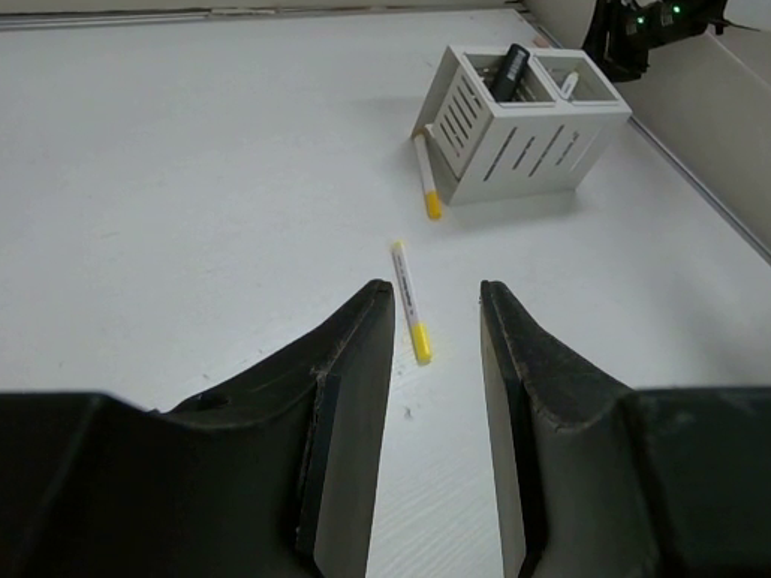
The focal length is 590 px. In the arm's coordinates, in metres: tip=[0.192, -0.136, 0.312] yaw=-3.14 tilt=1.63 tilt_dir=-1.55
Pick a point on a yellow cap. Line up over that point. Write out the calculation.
Yellow cap: at (421, 342)
Going straight down, the gripper lands at: (280, 569)
Gap right in the picture ≈ 0.083 m
Gap up in the picture ≈ 0.180 m
Picture right, in the arm's axes = (cos(yaw), sin(yaw)) = (cos(-3.14), sin(-3.14)) = (-1.000, -0.002)
Picture up, in the arm's axes = (-sin(yaw), cos(yaw)) = (0.002, -1.000)
Move = gap right × picture right + gap up × picture up = 0.083 × (-1.000, -0.002) + 0.180 × (0.002, -1.000) = (-0.083, -0.180) m
Goal = tip + move = (0.192, -0.136) + (-0.083, -0.180) = (0.109, -0.316) m
Length of the move = √((-0.083)² + (-0.180)²) = 0.198 m
Lined up before moving (within 0.02 m)? 0.198 ≥ 0.02, so no
